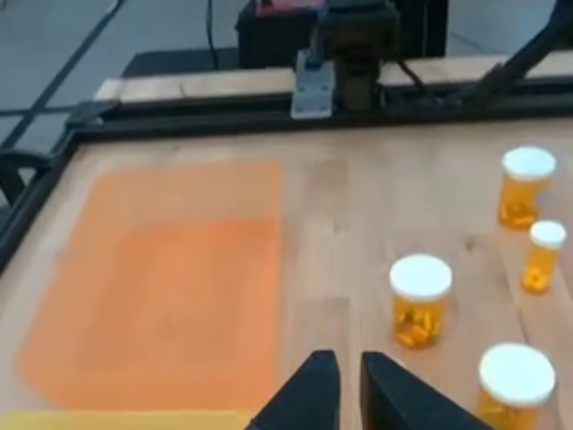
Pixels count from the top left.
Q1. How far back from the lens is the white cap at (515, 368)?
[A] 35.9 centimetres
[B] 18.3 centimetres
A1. [A]

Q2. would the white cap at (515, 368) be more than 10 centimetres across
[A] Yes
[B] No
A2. [B]

